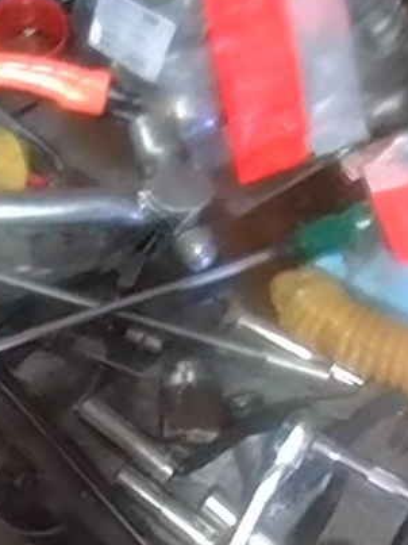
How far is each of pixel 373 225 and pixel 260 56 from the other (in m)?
0.158

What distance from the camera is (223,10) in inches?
26.91

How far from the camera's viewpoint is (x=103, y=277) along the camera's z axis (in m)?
0.692

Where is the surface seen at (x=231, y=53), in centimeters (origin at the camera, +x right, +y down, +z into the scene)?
(2.1, -17.0, 69.9)

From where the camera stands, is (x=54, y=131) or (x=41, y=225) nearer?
(x=41, y=225)

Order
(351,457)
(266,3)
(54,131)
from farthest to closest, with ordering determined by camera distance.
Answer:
1. (54,131)
2. (266,3)
3. (351,457)

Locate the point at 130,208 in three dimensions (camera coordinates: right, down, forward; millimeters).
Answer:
(-56, -49, 690)

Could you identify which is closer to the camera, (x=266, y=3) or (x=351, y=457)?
(x=351, y=457)

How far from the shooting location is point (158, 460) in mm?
621

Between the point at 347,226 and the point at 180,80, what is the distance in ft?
0.582

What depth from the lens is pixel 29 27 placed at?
2.476 ft

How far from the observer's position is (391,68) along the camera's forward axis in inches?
29.92

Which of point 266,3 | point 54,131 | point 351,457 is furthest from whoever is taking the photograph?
point 54,131

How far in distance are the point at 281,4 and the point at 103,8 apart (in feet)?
0.472

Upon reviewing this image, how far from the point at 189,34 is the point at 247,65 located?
5.3 cm

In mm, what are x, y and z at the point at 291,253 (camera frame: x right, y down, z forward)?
(66, -15, 693)

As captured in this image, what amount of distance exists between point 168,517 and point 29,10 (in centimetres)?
42.2

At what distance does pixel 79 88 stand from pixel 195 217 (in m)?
0.152

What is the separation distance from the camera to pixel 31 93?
71.7cm

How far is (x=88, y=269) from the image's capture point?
2.289 feet

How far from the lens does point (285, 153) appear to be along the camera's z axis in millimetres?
733

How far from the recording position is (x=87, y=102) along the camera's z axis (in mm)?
735

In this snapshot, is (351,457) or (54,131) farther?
(54,131)
